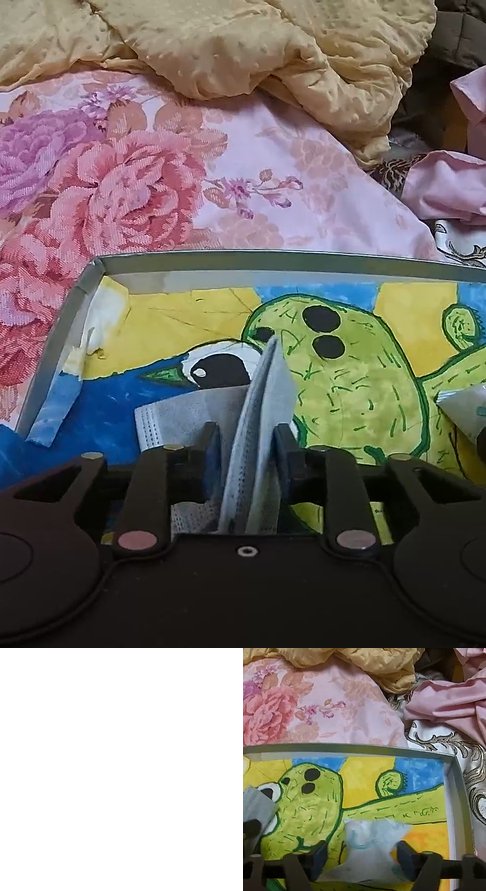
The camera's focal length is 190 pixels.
**Which one is deeper in the image, point column 333, row 848 or point column 362, row 730?**
point column 362, row 730

**Less than 0.3 m from the camera: is that where point column 468, row 837 is? Write 1 for yes and 0 for no.**
1

**Tell me whether point column 362, row 717 is closer to the camera than point column 346, row 769. Write 1 for yes and 0 for no.**
0

